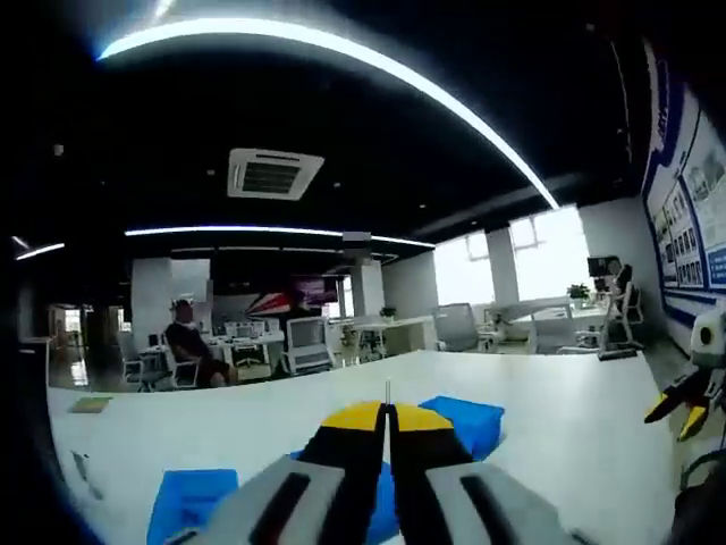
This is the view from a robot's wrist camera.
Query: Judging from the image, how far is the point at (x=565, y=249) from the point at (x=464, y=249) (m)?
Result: 2.31
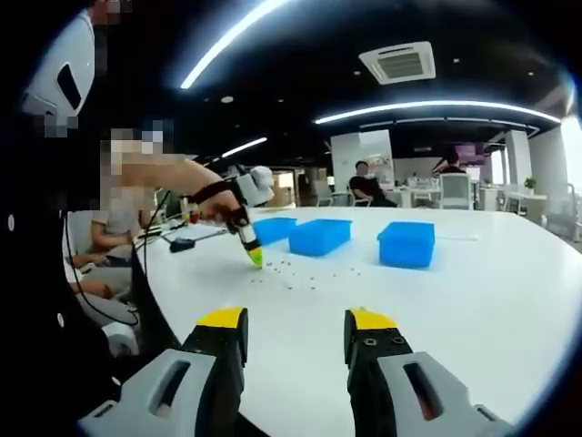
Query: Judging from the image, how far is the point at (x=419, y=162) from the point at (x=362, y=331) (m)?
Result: 5.38
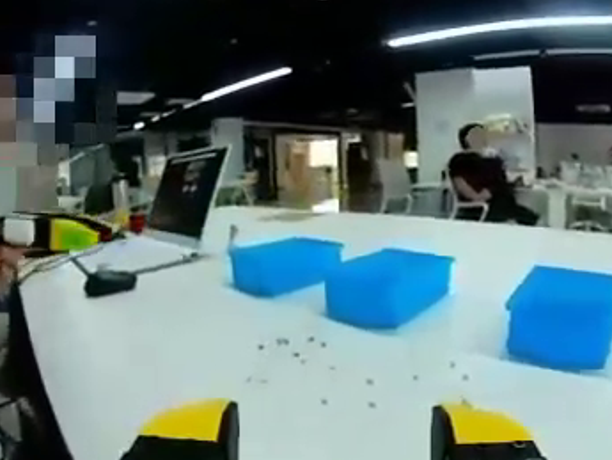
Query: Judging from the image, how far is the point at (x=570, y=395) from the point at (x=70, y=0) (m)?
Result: 3.82
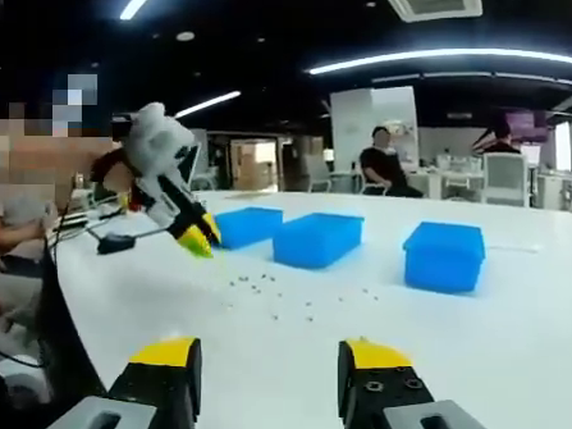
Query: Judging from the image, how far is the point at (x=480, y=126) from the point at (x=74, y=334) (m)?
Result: 5.54
